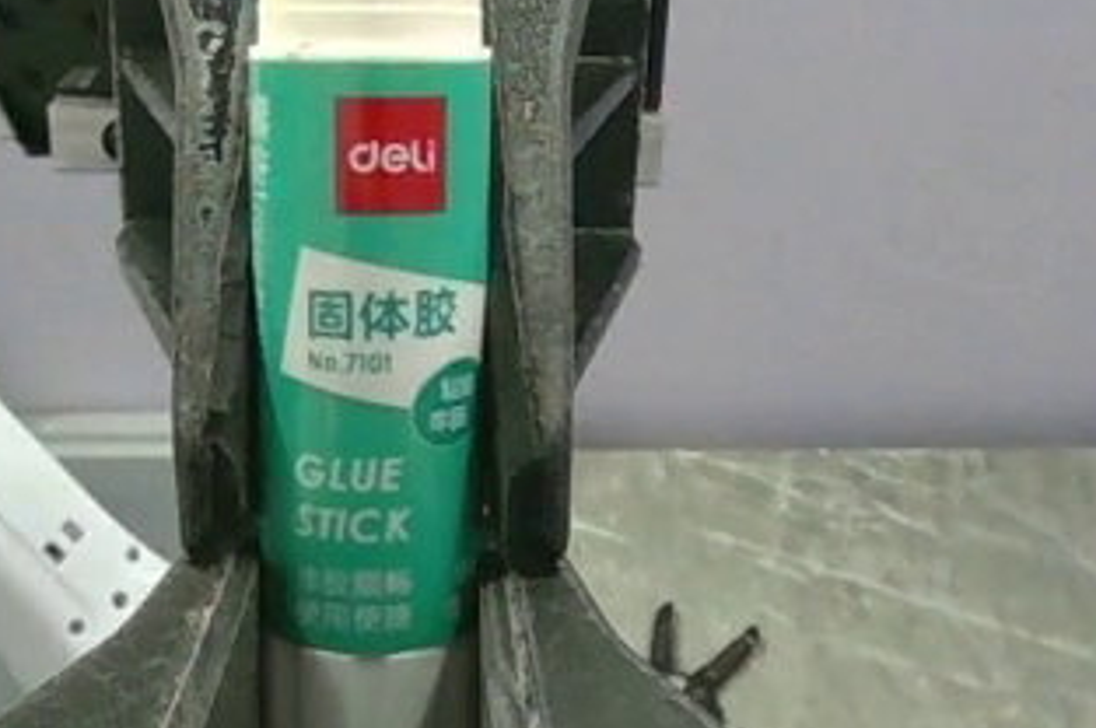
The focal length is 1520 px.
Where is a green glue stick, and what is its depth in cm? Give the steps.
Location: (369, 57)
Endpoints: (260, 323), (481, 323)
Size in pixels = 481 - 260 = 221 px
Physical size ≈ 1.8 cm
Depth = focal length * physical size / size in pixels = 1520 * 1.8 / 221 = 12.4 cm
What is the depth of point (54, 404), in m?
0.915
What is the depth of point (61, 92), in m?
0.310
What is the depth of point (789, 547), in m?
0.746
